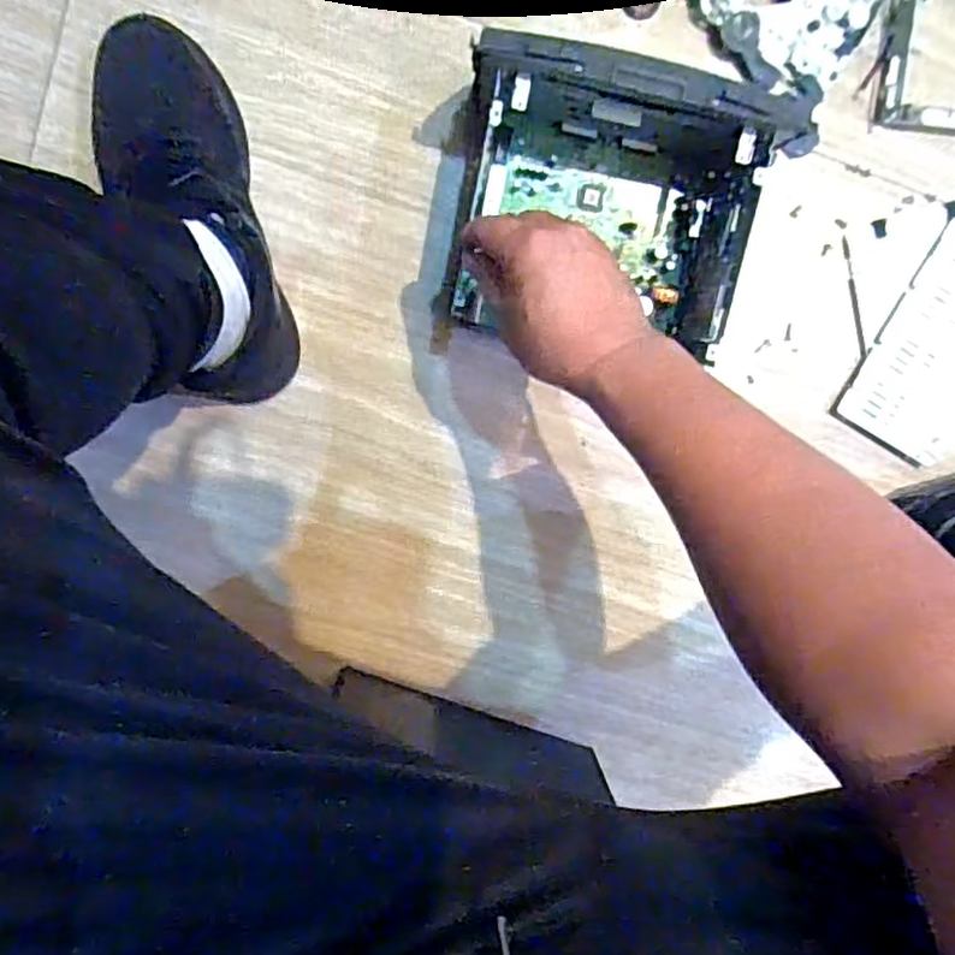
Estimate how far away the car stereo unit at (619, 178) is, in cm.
51.3
